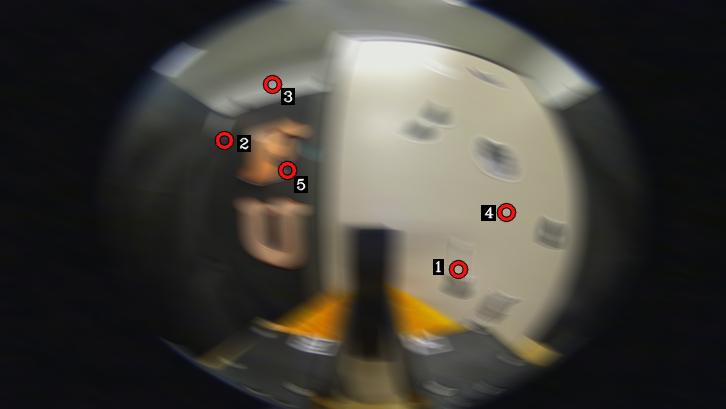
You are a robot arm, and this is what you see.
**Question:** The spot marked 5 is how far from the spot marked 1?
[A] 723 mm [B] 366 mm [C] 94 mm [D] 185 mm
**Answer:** [A]

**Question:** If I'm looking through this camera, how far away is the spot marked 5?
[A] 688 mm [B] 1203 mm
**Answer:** [A]

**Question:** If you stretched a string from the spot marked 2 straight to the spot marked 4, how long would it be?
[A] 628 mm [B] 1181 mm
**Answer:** [B]

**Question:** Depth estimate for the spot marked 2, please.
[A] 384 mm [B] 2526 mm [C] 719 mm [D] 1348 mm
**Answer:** [C]

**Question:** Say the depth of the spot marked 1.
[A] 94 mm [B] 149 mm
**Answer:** [B]

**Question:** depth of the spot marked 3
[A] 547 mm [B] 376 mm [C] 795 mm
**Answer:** [C]

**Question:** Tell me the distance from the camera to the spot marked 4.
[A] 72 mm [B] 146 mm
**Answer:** [B]

